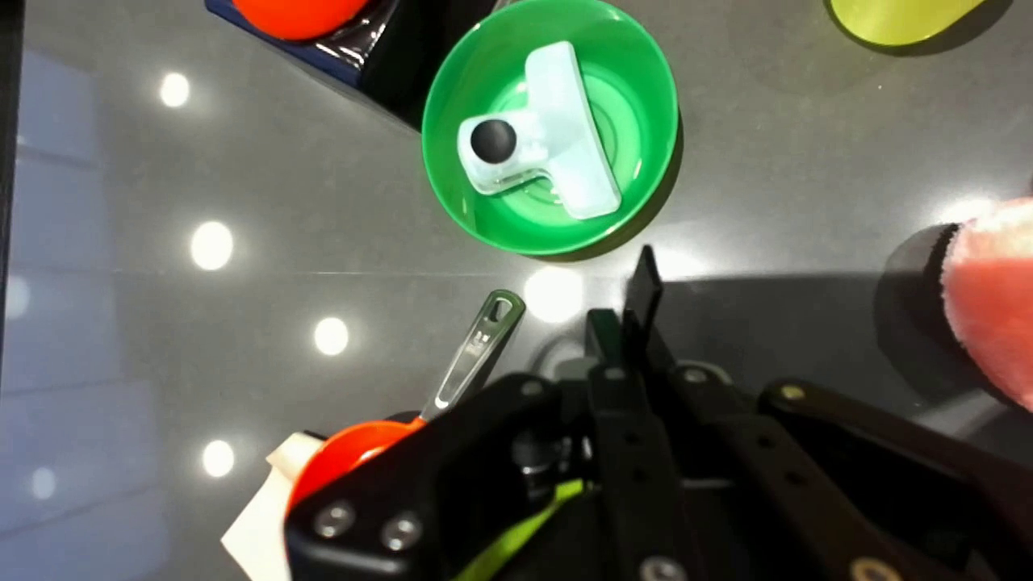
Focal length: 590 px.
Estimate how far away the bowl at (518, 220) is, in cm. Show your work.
Real size: about 12.4 cm
Edges: (422, 127), (677, 127)
Size in the image = 677 - 422 = 255 px
Distance = focal length * real size / size in the image = 590 * 12.4 / 255 = 28.7 cm
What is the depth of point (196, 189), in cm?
39.8
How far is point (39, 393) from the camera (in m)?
0.441
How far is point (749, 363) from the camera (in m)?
0.288
